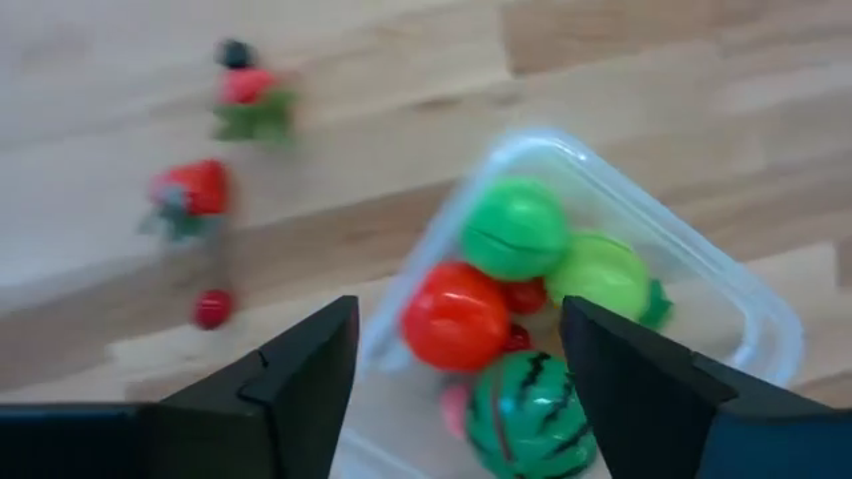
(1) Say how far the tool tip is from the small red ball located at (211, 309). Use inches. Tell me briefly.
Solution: Roughly 6.7 inches.
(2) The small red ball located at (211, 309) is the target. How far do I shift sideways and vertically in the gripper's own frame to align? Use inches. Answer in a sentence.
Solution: The gripper should go 4.9 inches left and 2.1 inches down.
